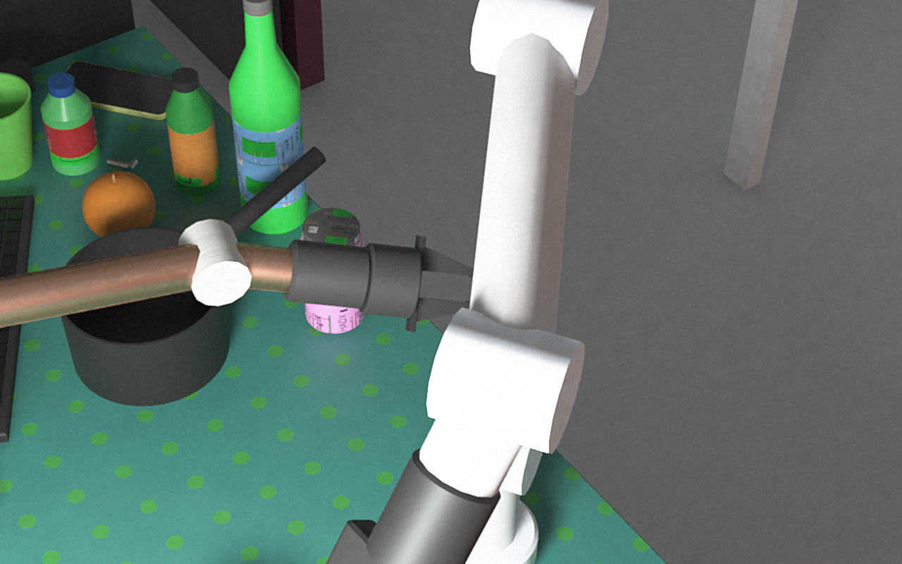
Camera distance of the pot near 161,316?
Options: 1.70 m | 3.72 m | 8.14 m
1.70 m
Camera distance of the phone near 122,89?
Options: 6.94 m | 1.97 m | 2.99 m | 4.56 m
1.97 m
Camera distance of the bottle near 267,120?
Options: 0.83 m | 1.68 m | 3.40 m | 0.41 m
1.68 m
Camera distance of pixel 478,167?
Options: 3.28 m | 6.83 m
3.28 m
Camera distance of pixel 11,125?
Options: 0.37 m | 1.80 m | 0.82 m | 0.17 m
1.80 m
